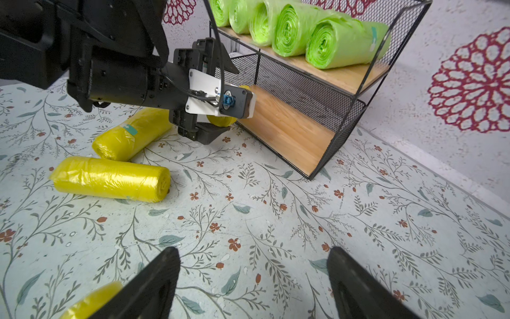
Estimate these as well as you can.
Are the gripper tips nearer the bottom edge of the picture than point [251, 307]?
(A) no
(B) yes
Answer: A
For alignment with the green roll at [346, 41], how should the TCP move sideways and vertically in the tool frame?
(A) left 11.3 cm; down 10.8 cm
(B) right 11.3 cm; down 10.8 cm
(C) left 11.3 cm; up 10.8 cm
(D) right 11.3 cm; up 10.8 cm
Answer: D
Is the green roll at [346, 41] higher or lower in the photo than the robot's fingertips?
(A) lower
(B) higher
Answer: B
